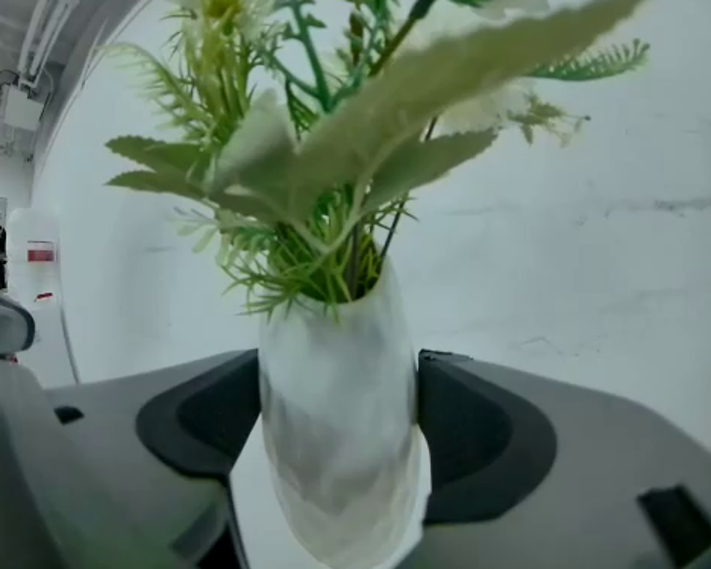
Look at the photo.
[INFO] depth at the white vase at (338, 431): 2.7 inches
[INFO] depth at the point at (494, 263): 8.9 inches
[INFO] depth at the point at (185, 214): 12.2 inches
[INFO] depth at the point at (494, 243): 8.7 inches
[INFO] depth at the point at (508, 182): 8.2 inches
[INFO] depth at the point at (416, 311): 9.9 inches
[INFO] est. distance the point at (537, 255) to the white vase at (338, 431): 10.1 inches
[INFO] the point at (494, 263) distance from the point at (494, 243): 0.8 inches
